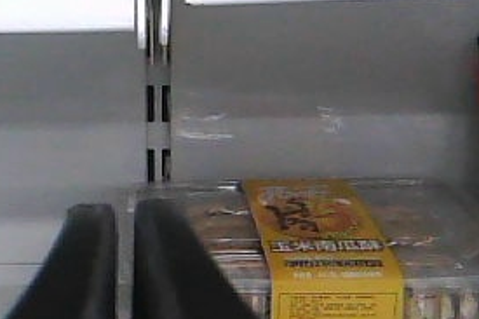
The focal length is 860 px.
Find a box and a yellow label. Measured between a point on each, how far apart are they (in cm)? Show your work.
Box: at (455, 253), depth ≈ 49.8 cm
Yellow label: at (331, 262), depth ≈ 48.1 cm
Offset in the image plane ≈ 7.4 cm
Depth offset = 49.8 - 48.1 = 1.7 cm
Straight-line distance = √(offset in the image plane² + depth offset²) = √(7.4² + 1.7²) = 7.6 cm
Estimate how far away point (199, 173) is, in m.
0.628
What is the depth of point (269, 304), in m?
0.475
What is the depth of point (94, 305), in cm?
8.8
